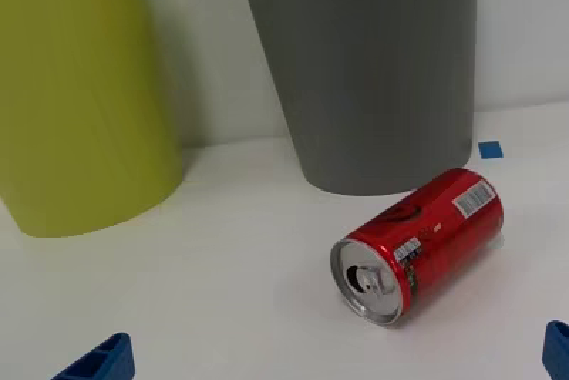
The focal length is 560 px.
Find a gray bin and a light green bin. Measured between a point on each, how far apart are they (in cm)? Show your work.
Gray bin: at (363, 40), depth ≈ 38.5 cm
Light green bin: at (78, 83), depth ≈ 41.9 cm
Gap in the image plane ≈ 21.4 cm
Depth gap = 41.9 - 38.5 = 3.4 cm
Total distance = √(gap in the image plane² + depth gap²) = √(21.4² + 3.4²) = 21.7 cm
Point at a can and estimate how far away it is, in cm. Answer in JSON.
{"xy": [418, 245], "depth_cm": 29.7}
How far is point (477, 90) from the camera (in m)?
0.583
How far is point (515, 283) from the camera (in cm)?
32.2
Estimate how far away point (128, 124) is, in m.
0.458
